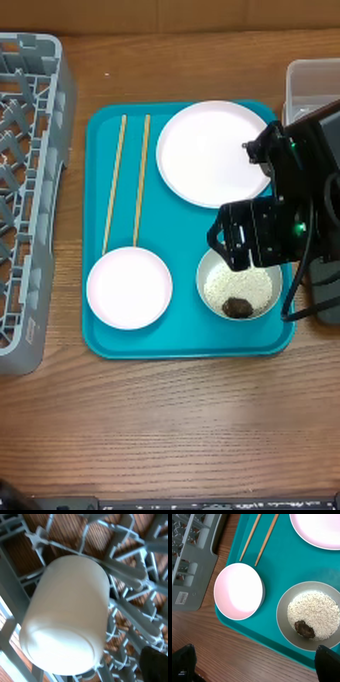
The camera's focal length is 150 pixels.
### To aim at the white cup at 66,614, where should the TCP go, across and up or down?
0.1 centimeters left; 2.4 centimeters up

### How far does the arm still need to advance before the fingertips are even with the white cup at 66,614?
0.6 centimeters

